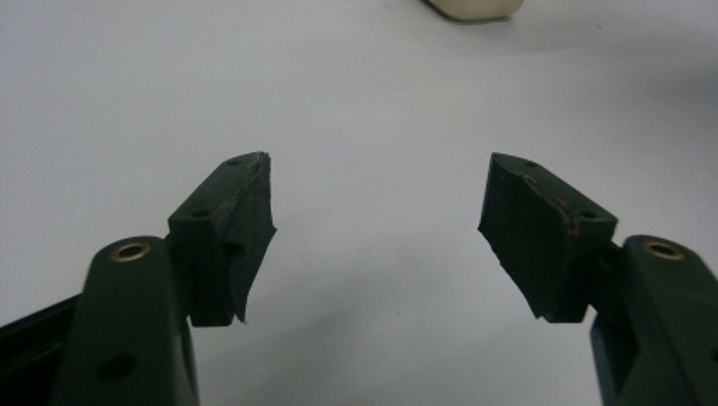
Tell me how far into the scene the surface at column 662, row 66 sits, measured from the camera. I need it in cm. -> 30.6 cm.
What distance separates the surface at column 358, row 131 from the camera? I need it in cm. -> The surface at column 358, row 131 sits about 19.7 cm away.
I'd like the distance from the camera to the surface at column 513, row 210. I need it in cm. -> Looks like 9.6 cm.
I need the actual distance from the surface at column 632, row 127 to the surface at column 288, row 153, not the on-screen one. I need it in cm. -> Close to 22.2 cm.
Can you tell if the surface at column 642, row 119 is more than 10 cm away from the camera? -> yes
